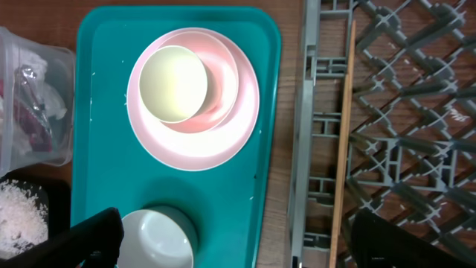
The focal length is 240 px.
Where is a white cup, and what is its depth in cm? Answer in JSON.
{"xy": [172, 79], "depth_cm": 24.3}
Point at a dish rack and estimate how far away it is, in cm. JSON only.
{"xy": [410, 178], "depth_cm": 27.1}
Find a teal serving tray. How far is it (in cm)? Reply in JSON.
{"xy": [123, 181], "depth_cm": 37.1}
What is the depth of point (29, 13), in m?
0.396
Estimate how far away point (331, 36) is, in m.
0.289
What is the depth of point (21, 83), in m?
0.347
